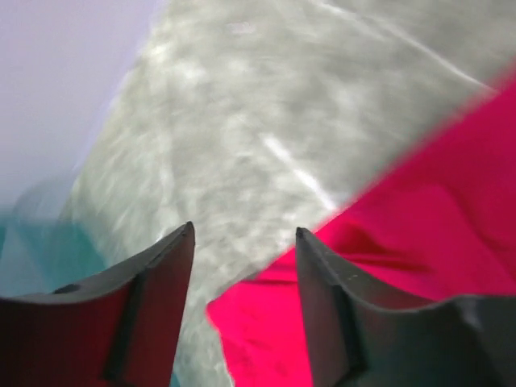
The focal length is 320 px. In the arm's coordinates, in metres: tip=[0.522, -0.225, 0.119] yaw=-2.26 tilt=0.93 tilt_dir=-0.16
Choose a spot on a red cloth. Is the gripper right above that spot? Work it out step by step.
Red cloth: at (419, 201)
Where the gripper would land: (325, 208)
Gap right in the image: about 0.061 m
Gap up in the image: about 0.010 m
Image right, in the arm's axes = (cos(yaw), sin(yaw)) = (cos(-2.26), sin(-2.26)) = (-0.636, -0.772)
Image up, in the arm's axes = (-sin(yaw), cos(yaw)) = (0.772, -0.636)
Move = gap right * image right + gap up * image up = 0.061 * (-0.636, -0.772) + 0.010 * (0.772, -0.636) = (-0.031, -0.053) m
Target = tip + move = (0.522, -0.225) + (-0.031, -0.053) = (0.491, -0.278) m
Distance to move = sqrt((-0.031)^2 + (-0.053)^2) = 0.061 m
Lined up (within 0.02 m)? 0.061 >= 0.02, so no
